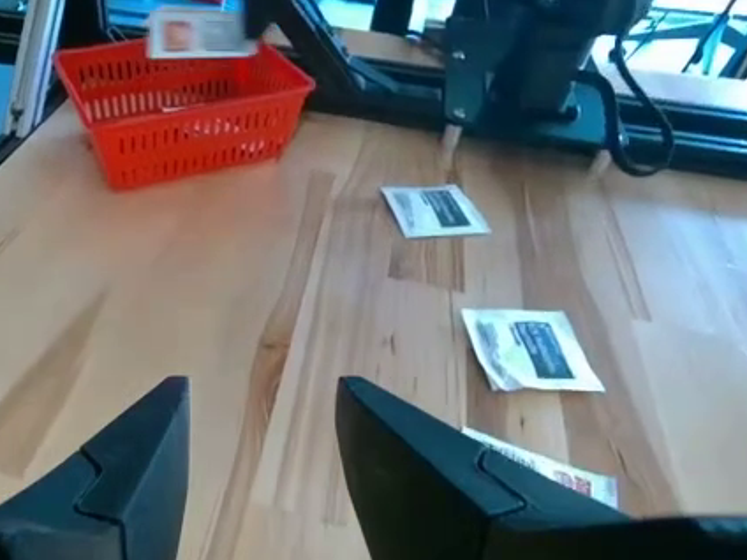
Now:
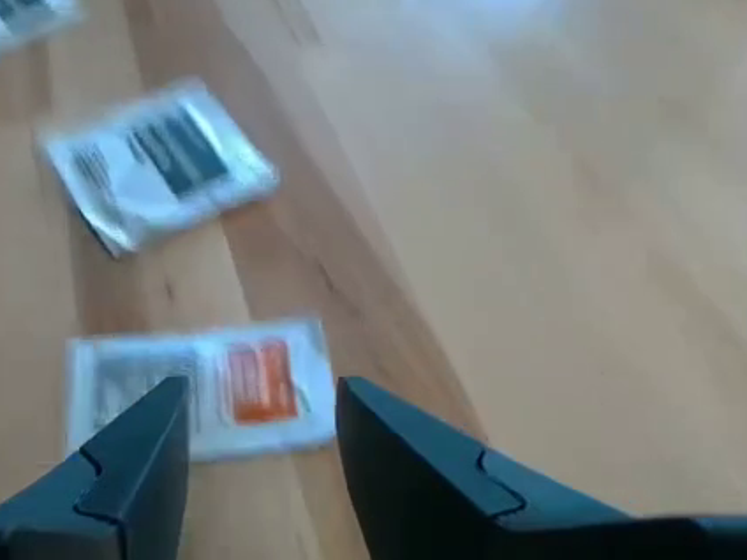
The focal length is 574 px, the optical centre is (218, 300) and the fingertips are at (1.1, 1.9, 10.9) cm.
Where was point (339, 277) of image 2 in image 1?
[630, 464]
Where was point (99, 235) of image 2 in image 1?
[485, 373]
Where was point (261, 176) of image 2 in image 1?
[592, 384]
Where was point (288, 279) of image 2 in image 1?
[597, 451]
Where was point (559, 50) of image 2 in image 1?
out of view
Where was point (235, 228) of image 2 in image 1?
[568, 406]
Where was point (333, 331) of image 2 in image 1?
[621, 491]
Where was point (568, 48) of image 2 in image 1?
out of view
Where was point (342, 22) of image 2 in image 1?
[670, 310]
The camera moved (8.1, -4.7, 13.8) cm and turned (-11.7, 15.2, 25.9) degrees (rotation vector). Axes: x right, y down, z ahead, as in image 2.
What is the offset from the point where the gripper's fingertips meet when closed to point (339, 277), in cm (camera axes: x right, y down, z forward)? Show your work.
In image 1: (630, 464)
Lens distortion: too large to triangulate
Depth by eye ≈ 15.6 cm
Right of the camera = (x − centre x) × depth / focal length = (339 − 218) × 15.6 / 574 = 3.3 cm
Down from the camera = (y − centre y) × depth / focal length = (277 − 300) × 15.6 / 574 = -0.6 cm
Offset = (right, down, depth) − fingertips = (3.3, -0.6, 15.6) − (1.1, 1.9, 10.9) = (2.2, -2.5, 4.7) cm
Between the fingers? no
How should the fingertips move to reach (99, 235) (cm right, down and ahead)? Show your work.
In image 1: (485, 373)
Lens distortion: small
Without the rotation = (485, 373) rotated by (11.7, -15.2, -25.9) degrees = (302, 174)
Parallax in x = 302 − 99 = 203 px
Pixels from centre = 302 − 218 = 84 px
Depth = (focal length × move right − pixels from centre × move ahead) / parallax = (574 × 8.1 − 84 × 13.8) / 203 = (4649.4 − 1159.2) / 203 = 3490.2 / 203 = 17.2 cm
Right of the camera = (x − centre x) × depth / focal length = (99 − 218) × 17.2 / 574 = -3.6 cm
Down from the camera = (y − centre y) × depth / focal length = (235 − 300) × 17.2 / 574 = -1.9 cm
Offset = (right, down, depth) − fingertips = (-3.6, -1.9, 17.2) − (1.1, 1.9, 10.9) = (-4.7, -3.8, 6.3) cm
Between the fingers? no
